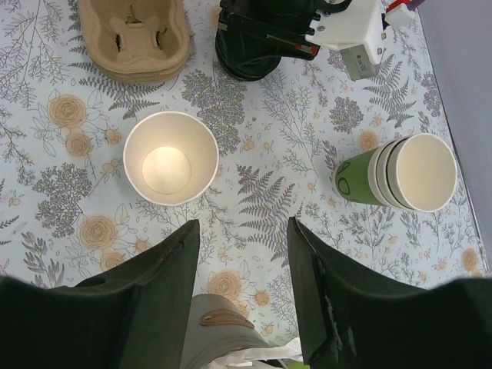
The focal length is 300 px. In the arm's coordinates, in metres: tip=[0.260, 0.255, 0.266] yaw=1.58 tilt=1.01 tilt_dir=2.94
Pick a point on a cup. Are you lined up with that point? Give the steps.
Cup: pixel (423, 168)
Where the gripper would land if lowered vertically: (184, 221)
Offset right in the image ≈ 0.244 m
Offset up in the image ≈ 0.059 m
Image right, in the arm's axes = (cos(yaw), sin(yaw)) = (cos(1.58), sin(1.58)) = (-0.009, 1.000)
Image up, in the arm's axes = (-sin(yaw), cos(yaw)) = (-1.000, -0.009)
Move = offset right × image right + offset up × image up = 0.244 × (-0.009, 1.000) + 0.059 × (-1.000, -0.009) = (-0.061, 0.243) m
Target = tip + move = (0.260, 0.255) + (-0.061, 0.243) = (0.199, 0.498) m
Length of the move = √((-0.061)² + 0.243²) = 0.251 m
Lined up (within 0.02 m)? 0.251 ≥ 0.02, so no
